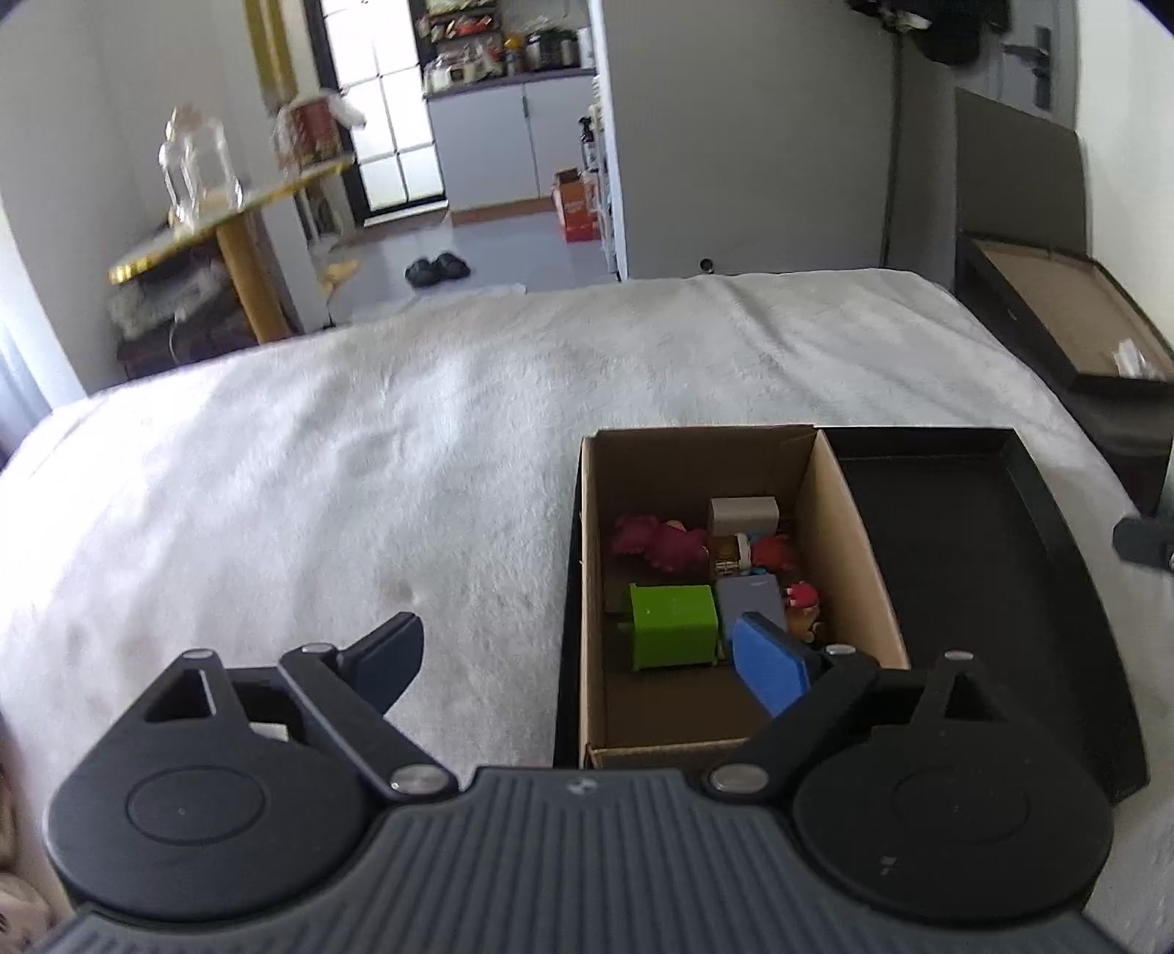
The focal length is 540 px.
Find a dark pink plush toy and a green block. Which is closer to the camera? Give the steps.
Dark pink plush toy: pixel (670, 548), depth ≈ 31.6 cm
Green block: pixel (674, 621), depth ≈ 26.9 cm
Compare the depths: 26.9 < 31.6
Closer to the camera: green block
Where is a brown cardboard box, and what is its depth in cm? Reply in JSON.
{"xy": [682, 717], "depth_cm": 26.9}
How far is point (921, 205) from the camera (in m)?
1.184
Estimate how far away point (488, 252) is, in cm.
208.1
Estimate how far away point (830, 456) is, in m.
0.284
